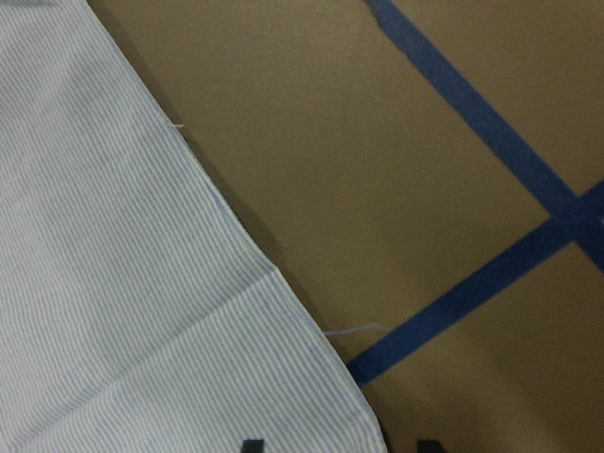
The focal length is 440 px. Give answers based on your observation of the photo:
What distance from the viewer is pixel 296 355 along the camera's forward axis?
167 mm

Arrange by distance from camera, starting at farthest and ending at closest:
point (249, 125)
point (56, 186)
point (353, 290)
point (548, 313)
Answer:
1. point (56, 186)
2. point (249, 125)
3. point (353, 290)
4. point (548, 313)

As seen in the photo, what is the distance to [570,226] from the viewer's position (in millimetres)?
144

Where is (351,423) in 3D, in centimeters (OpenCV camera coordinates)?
(1.7, 7.2, 15.8)

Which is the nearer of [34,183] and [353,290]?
[353,290]

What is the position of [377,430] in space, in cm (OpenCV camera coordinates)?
(2.6, 7.3, 15.5)

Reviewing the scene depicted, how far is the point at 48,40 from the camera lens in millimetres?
232

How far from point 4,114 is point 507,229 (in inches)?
10.00

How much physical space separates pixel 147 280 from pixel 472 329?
0.14 meters

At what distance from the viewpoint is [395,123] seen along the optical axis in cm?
16.6

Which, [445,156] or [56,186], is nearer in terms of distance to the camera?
[445,156]

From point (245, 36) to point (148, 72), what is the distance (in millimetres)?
52

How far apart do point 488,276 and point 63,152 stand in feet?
0.67

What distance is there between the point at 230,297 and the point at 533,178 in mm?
122

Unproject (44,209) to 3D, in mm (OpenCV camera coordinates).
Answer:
(-129, -8, 218)

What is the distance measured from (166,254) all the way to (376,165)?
0.10 metres

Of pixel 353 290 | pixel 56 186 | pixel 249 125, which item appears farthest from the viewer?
pixel 56 186

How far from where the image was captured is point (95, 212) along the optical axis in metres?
0.21

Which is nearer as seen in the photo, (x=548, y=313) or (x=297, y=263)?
(x=548, y=313)

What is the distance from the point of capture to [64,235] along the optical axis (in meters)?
0.21

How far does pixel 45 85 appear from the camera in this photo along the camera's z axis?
228 millimetres

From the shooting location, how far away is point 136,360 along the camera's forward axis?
0.19m

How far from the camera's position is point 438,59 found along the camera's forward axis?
0.16m
